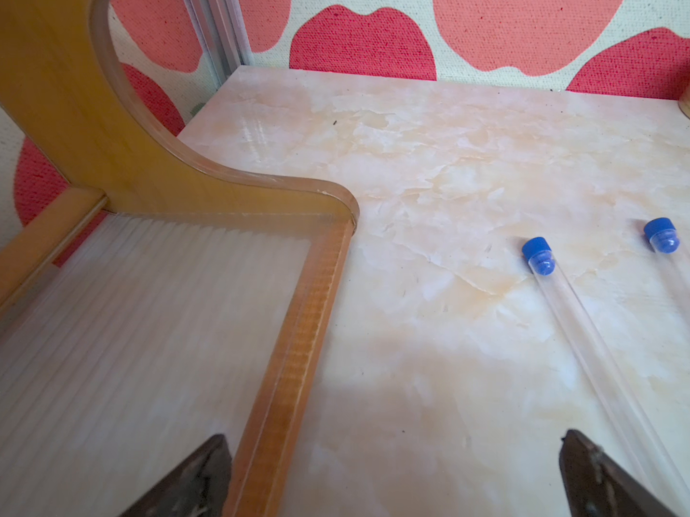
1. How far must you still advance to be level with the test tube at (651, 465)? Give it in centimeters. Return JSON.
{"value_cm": 2.8}
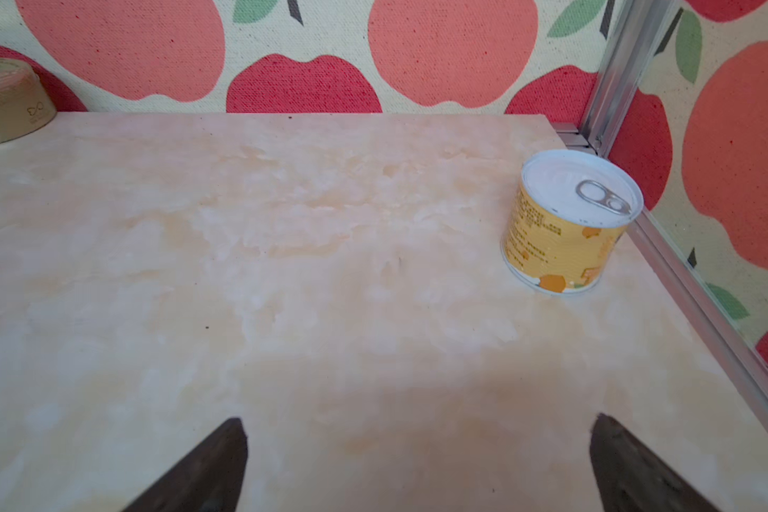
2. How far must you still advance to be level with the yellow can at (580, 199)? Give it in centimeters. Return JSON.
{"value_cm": 14.9}
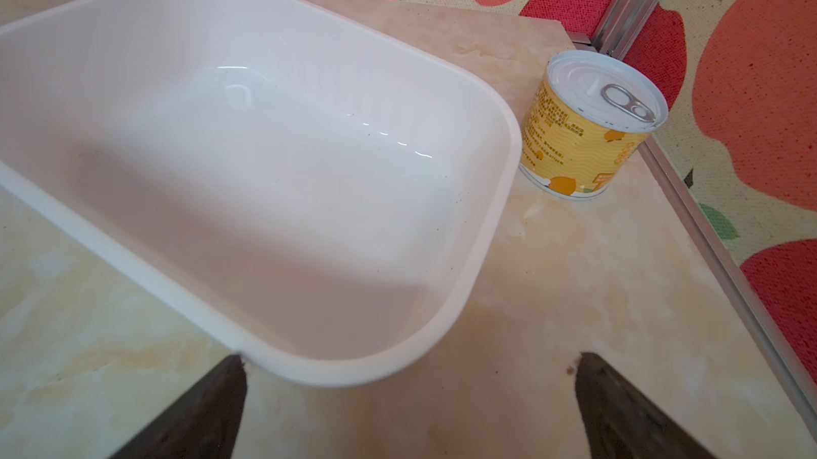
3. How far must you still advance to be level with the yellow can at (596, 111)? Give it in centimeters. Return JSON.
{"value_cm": 13.8}
